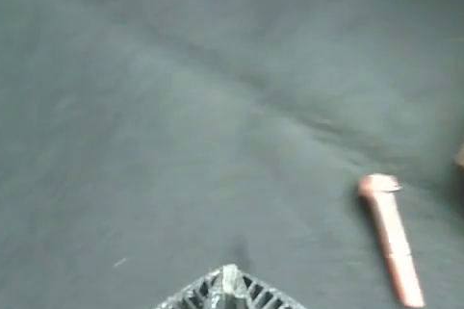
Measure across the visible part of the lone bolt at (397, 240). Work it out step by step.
Physical size ≈ 7.7 cm
Edge pixels: (373, 174), (422, 306)
Size in the image = sqrt((422 - 373)^2 + (306 - 174)^2) = 141 px
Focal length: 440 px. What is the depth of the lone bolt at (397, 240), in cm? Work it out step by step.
Distance from the camera = focal length * physical size / size in the image = 440 * 7.7 / 141 = 24.0 cm
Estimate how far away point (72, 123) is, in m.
0.22
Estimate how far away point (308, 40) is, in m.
0.25
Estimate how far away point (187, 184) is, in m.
0.22
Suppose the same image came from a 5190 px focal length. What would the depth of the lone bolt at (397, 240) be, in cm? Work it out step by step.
Distance from the camera = focal length * physical size / size in the image = 5190 * 7.7 / 141 = 283.4 cm
